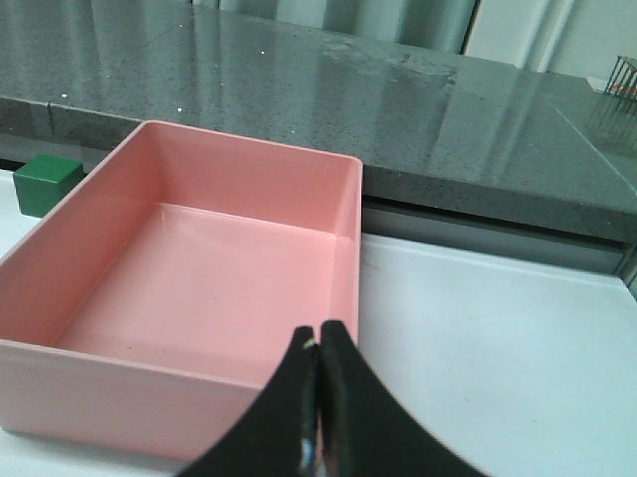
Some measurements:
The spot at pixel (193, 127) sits 53.0 centimeters from the camera.
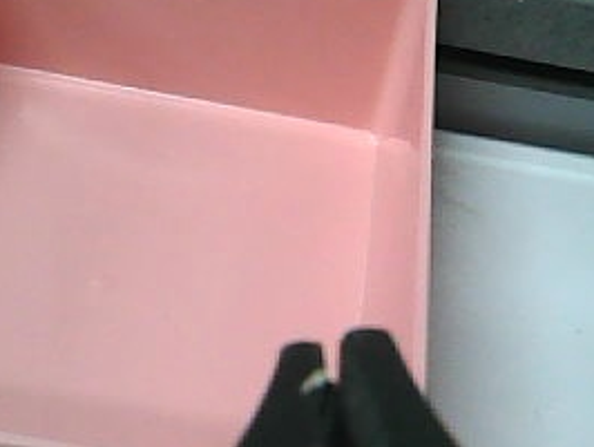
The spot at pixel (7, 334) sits 43.6 centimeters from the camera.
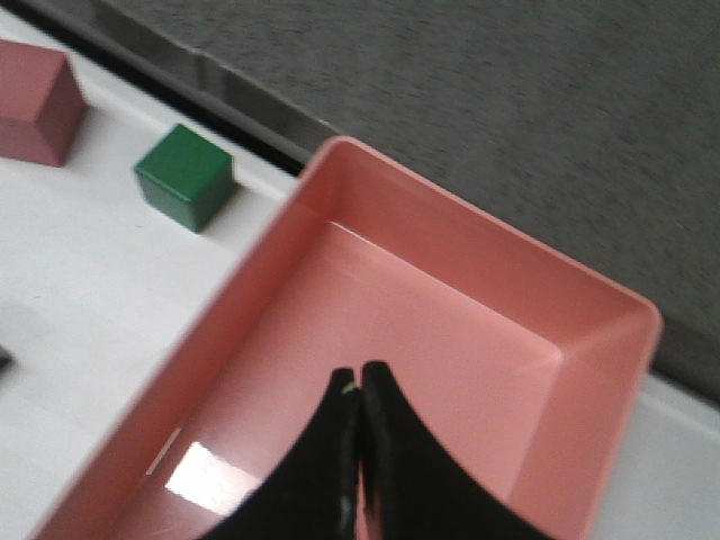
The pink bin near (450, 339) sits 41.6 centimeters from the camera.
